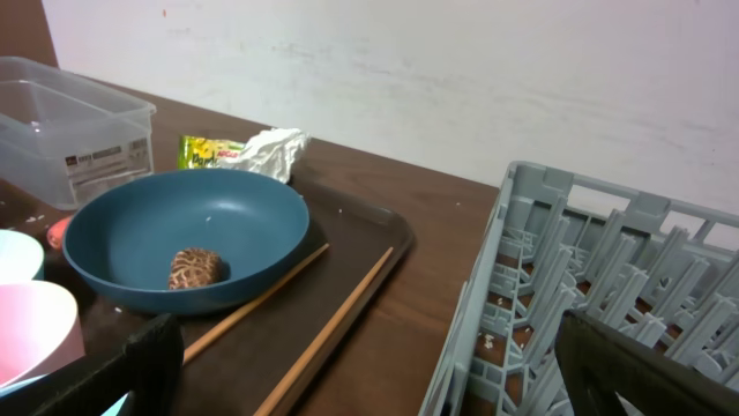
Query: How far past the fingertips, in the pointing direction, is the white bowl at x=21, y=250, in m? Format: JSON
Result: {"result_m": 0.171}
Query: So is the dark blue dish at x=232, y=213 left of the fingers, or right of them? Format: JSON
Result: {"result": "left"}
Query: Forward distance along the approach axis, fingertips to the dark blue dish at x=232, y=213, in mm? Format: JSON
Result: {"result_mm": 308}
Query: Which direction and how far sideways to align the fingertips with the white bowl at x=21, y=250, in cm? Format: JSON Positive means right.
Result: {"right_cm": -26.5}
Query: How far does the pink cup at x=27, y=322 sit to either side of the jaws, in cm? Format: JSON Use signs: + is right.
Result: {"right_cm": -18.9}
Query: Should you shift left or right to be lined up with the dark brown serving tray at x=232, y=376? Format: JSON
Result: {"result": "left"}
